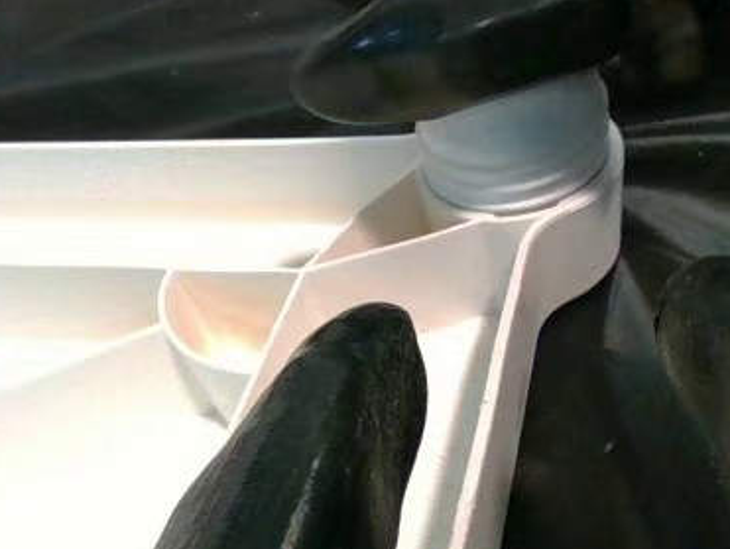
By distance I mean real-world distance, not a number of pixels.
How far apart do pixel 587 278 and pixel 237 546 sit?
147 mm

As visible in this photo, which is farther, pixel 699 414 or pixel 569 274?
pixel 569 274

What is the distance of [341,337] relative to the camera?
8.7 centimetres

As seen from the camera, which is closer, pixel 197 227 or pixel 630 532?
pixel 630 532

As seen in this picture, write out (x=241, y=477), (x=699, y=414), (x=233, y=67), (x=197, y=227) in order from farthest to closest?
1. (x=233, y=67)
2. (x=197, y=227)
3. (x=699, y=414)
4. (x=241, y=477)

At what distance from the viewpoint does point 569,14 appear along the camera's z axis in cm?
13.9

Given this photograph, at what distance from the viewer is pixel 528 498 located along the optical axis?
0.161 meters

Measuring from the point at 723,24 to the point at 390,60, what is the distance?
66 millimetres

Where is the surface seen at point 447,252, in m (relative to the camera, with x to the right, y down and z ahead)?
(0.018, -0.005, 0.179)

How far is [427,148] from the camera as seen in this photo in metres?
0.188

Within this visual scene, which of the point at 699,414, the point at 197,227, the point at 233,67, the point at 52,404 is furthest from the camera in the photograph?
the point at 233,67

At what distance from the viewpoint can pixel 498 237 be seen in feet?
0.587

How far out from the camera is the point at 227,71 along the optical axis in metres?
0.307

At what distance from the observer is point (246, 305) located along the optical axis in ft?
0.624

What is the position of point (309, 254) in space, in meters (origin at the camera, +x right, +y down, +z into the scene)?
(-0.014, -0.005, 0.217)

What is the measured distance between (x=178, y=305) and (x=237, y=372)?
2.6 centimetres

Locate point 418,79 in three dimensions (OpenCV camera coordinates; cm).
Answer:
(1.0, -3.7, 15.2)

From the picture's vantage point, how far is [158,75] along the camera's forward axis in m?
0.314

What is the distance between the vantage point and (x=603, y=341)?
189 mm

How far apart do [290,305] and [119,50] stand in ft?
0.674

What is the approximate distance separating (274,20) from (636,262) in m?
0.192

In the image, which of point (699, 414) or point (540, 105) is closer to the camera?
point (699, 414)

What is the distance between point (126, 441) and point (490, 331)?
0.085m
